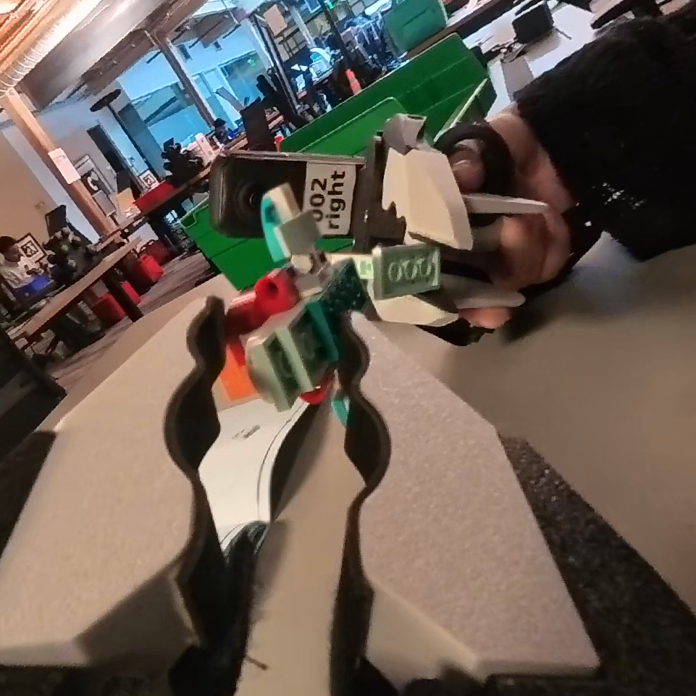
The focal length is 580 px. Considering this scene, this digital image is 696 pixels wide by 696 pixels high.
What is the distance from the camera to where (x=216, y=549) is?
0.765 ft

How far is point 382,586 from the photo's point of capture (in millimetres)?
70

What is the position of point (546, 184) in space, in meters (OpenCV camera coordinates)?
(0.092, -0.078, 0.305)

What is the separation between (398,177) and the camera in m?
0.242

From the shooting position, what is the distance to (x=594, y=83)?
0.972ft

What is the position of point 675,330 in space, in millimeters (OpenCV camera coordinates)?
(121, -5, 243)

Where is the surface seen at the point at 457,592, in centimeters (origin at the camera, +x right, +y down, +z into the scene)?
(1.2, 2.9, 7.1)

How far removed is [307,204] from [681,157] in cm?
17.5

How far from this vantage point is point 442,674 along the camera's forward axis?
6.5 cm

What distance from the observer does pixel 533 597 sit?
72mm

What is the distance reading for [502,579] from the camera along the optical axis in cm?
7.3

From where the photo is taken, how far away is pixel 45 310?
9.397 ft

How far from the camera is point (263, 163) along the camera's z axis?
0.310 m
